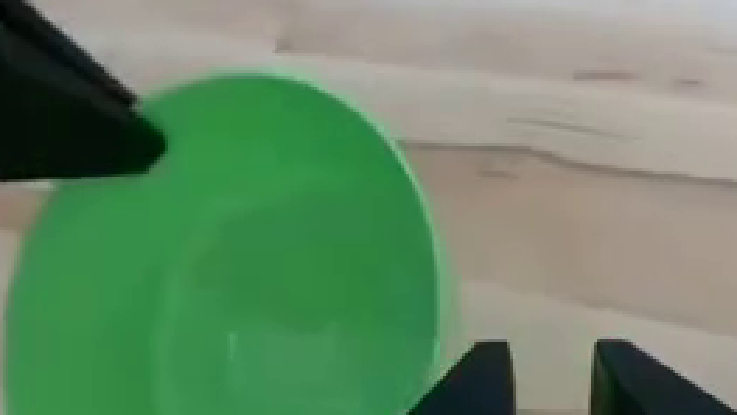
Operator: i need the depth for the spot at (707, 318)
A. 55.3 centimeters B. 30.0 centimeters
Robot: B.
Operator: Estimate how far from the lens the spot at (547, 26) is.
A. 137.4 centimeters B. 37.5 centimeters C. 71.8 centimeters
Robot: B.
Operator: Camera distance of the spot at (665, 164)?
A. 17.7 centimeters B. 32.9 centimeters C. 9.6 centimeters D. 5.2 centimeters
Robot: B.
